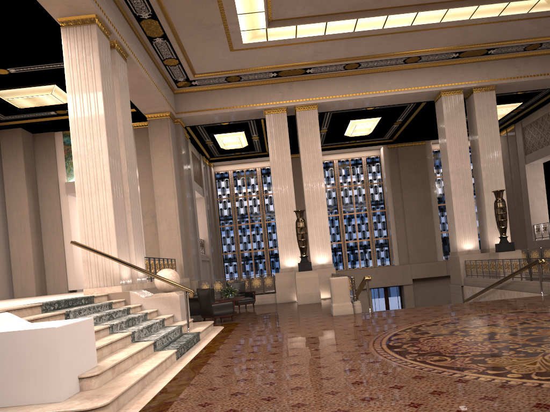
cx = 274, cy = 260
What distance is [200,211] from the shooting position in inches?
801

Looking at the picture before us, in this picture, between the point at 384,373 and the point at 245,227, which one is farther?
the point at 245,227

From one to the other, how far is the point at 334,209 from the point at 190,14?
13.0 meters

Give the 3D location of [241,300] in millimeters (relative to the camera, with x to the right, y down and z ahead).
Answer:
(-994, 1198, 14008)

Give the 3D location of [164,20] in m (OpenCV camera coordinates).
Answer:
(-2.63, -5.68, 11.20)

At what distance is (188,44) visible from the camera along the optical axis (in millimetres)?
12625

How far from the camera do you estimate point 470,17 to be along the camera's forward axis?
12687 mm

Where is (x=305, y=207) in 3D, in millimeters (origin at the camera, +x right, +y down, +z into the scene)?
(1005, -1755, 15675)

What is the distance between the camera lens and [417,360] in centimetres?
517

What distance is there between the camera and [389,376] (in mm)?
4534

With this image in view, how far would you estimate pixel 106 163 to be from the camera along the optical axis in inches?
359

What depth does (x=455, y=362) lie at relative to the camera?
487 centimetres

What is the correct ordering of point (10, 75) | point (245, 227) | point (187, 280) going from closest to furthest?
point (10, 75) < point (187, 280) < point (245, 227)

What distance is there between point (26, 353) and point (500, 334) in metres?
5.53

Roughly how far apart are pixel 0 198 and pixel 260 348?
12310 millimetres

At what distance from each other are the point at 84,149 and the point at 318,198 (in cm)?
813

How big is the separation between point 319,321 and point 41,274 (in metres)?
10.4

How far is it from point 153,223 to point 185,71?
4859 mm

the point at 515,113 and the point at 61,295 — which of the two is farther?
the point at 515,113

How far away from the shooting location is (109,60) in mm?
9758

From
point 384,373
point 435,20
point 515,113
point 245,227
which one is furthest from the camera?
point 245,227

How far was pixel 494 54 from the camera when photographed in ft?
49.5
